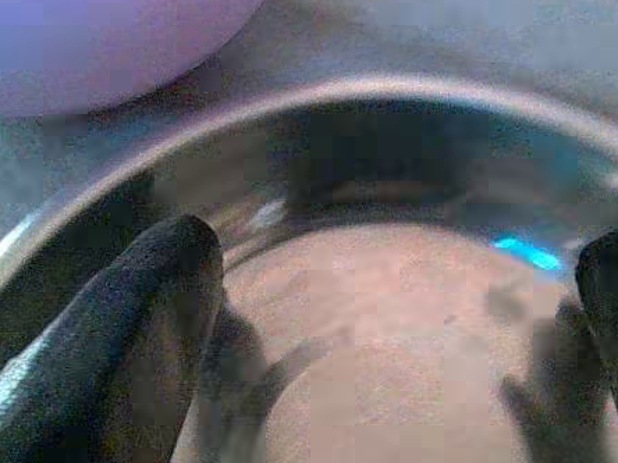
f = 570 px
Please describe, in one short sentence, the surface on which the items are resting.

The items are resting on a greyish surface.

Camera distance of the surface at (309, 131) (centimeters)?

11.3 cm

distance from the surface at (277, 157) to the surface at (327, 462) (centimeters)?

5.9 cm

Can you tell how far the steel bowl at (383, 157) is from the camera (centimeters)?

11.6 cm

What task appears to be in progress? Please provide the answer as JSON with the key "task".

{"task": "The gripper is positioned over a shiny metal container with its fingers open; the exact purpose is not clear from this single image."}

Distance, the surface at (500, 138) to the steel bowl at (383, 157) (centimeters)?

2.4 cm

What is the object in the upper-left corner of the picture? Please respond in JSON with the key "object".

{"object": "a purple item with a rounded edge, only partly visible, whose exact identity is unclear"}

